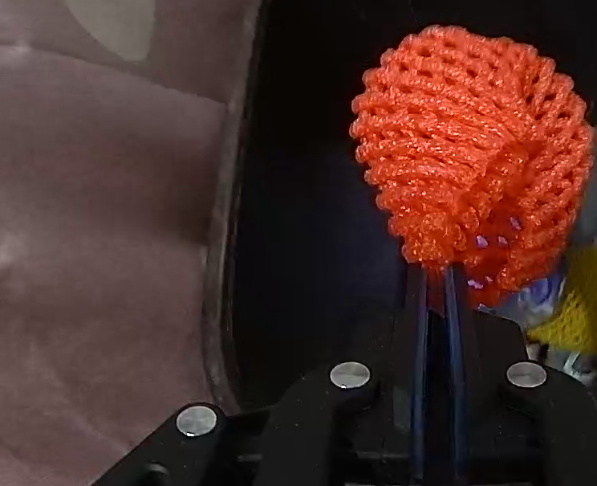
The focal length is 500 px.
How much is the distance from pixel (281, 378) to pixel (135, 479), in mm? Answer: 171 mm
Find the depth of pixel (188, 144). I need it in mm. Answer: 235 mm
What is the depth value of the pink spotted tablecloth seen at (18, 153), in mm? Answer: 161 mm
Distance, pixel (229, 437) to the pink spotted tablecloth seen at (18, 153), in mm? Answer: 138 mm
